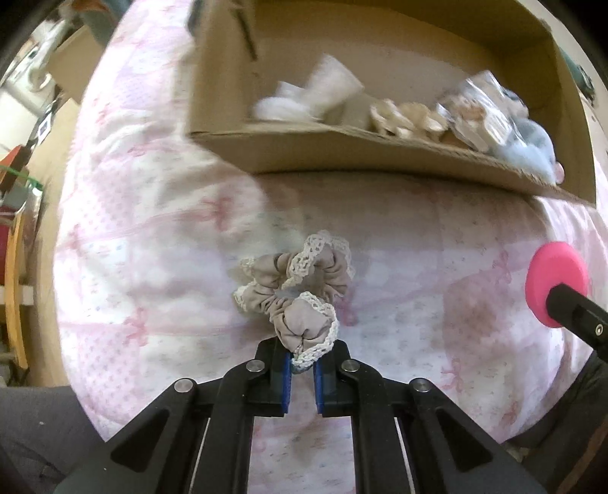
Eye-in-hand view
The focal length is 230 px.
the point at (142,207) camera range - 12.5 centimeters
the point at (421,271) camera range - 13.0 centimeters
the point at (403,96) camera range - 13.6 centimeters
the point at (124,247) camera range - 12.3 centimeters
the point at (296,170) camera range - 12.5 centimeters
